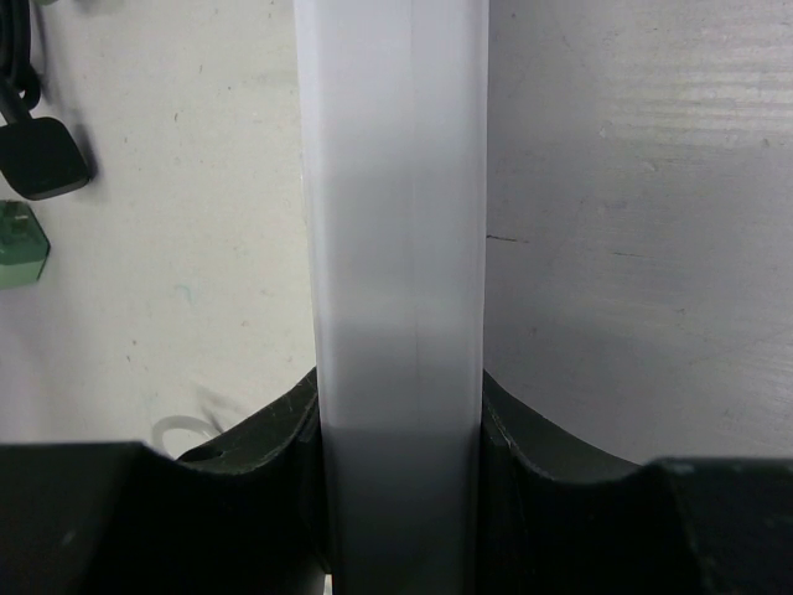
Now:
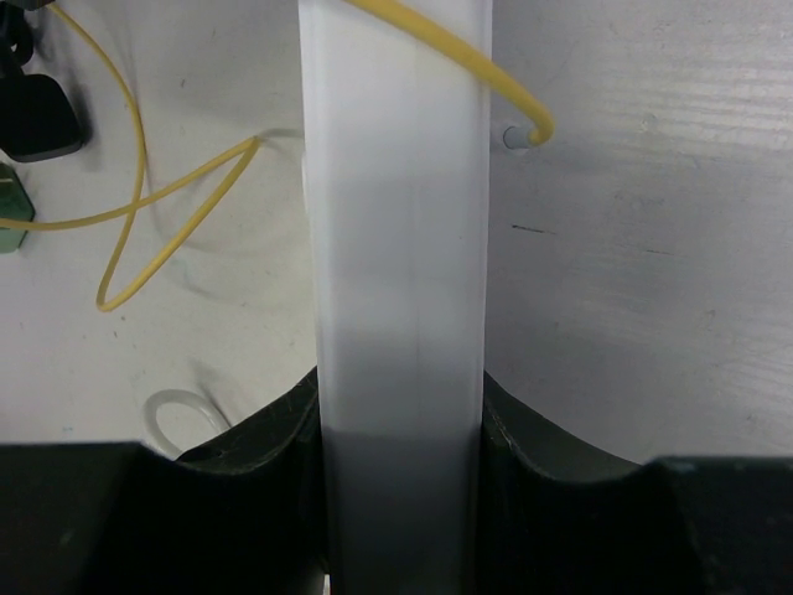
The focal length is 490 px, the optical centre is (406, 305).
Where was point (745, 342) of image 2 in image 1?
[717, 339]
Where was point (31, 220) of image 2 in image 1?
[47, 253]
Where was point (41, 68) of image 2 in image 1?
[48, 111]
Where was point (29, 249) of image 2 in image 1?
[46, 281]
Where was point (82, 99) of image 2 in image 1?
[86, 138]
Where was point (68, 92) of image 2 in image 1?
[73, 131]
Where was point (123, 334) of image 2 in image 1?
[135, 357]
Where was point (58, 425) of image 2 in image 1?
hidden
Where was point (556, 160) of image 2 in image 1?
[524, 170]
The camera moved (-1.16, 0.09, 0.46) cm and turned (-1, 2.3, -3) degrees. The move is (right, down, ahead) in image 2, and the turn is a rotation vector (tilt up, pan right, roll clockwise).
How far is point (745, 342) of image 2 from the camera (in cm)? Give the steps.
In image 1: (717, 339)
Lens distortion: small
With the camera's turn undone = (717, 339) rotated by (1, -2.3, 3) degrees = (688, 345)
Parallax in x = 688 - 745 = -57 px
Pixels from centre = 688 - 406 = 282 px
Depth = (focal length * move right - pixels from centre * move ahead) / parallax = (490 * (-1.16) - 282 * 0.46) / (-57) = (-568.4 - 129.72) / (-57) = -698.12 / (-57) = 12.2 cm
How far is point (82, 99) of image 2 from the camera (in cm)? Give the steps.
In image 1: (86, 138)
Lens distortion: small
With the camera's turn undone = (86, 138) rotated by (1, -2.3, 3) degrees = (65, 106)
Parallax in x = 65 - 82 = -17 px
Pixels from centre = 65 - 406 = -341 px
Depth = (focal length * move right - pixels from centre * move ahead) / parallax = (490 * (-1.16) - (-341) * 0.46) / (-17) = (-568.4 - (-156.86)) / (-17) = -411.54 / (-17) = 24.2 cm
